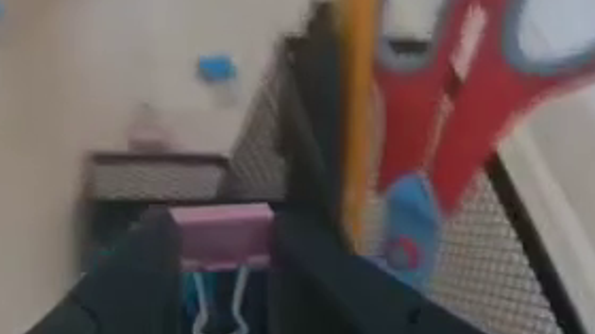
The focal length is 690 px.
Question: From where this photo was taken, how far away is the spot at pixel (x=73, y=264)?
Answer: About 9.5 inches.

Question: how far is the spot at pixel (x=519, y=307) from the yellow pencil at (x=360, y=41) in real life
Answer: About 6.0 inches.

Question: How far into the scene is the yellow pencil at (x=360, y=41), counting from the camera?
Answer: About 7.6 inches.

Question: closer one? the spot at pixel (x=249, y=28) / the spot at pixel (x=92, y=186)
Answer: The spot at pixel (x=92, y=186).

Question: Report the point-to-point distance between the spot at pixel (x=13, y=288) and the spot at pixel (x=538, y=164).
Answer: About 9.9 inches.

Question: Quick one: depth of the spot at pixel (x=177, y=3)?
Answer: About 13.3 inches.

